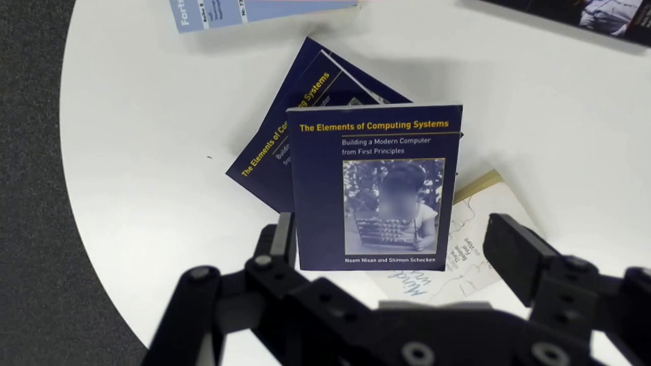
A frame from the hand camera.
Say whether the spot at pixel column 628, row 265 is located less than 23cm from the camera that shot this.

no

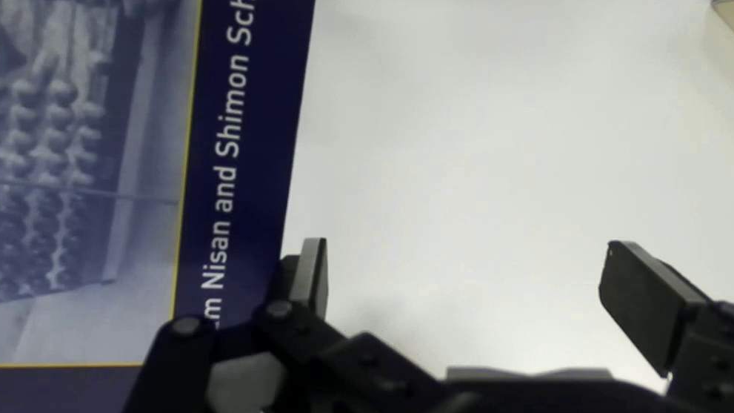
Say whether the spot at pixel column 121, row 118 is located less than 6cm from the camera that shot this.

no

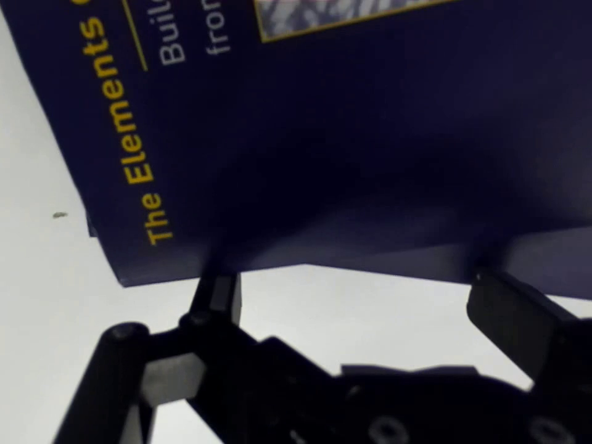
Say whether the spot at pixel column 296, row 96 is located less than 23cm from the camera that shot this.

yes

